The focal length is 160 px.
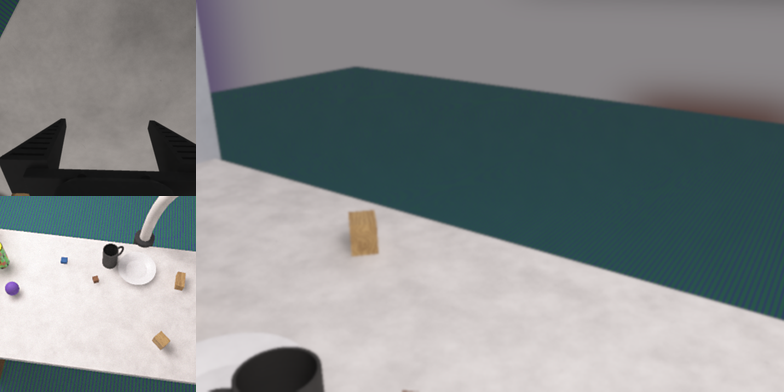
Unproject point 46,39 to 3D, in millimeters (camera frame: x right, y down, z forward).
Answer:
(-57, -65, 170)

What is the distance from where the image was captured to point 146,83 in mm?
198

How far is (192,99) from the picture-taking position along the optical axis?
0.21m

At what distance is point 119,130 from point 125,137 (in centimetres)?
1.8

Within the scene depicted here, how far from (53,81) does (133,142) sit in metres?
0.16

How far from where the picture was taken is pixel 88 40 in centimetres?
17.1

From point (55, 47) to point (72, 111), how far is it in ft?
0.29

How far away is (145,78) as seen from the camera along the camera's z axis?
19.5cm

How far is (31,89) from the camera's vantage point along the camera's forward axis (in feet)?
0.66

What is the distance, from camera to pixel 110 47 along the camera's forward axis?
6.90 inches

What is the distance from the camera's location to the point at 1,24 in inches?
31.17

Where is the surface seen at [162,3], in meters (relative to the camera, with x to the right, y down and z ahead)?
(0.063, -0.093, 0.153)

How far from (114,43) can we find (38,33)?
0.08 meters

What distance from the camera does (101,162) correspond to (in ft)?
0.91

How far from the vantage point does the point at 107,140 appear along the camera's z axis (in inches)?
9.84

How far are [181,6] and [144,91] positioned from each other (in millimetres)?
98

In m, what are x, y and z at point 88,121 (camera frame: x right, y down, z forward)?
(-0.013, 0.035, 0.230)
